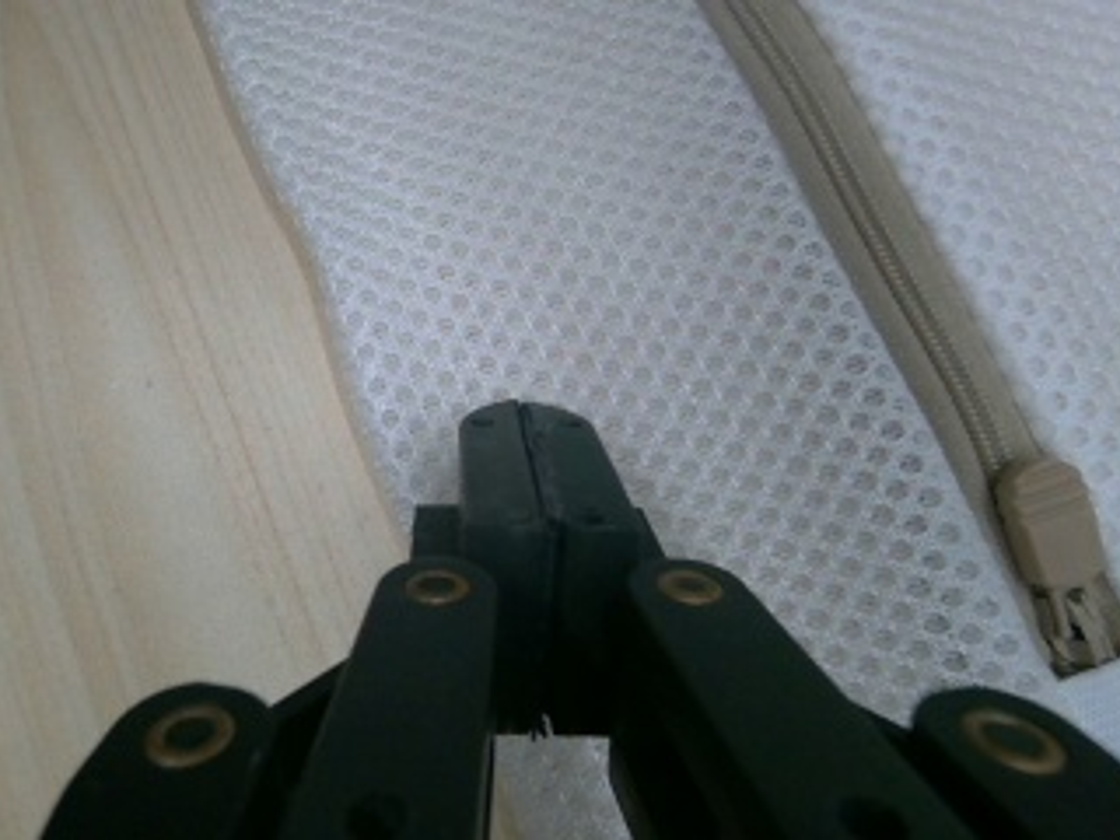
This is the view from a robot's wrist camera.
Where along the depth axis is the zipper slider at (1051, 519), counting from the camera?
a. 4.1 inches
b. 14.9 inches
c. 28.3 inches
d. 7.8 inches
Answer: a
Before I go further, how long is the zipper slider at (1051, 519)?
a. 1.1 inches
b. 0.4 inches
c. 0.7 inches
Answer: a
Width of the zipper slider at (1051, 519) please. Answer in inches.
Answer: 0.5 inches
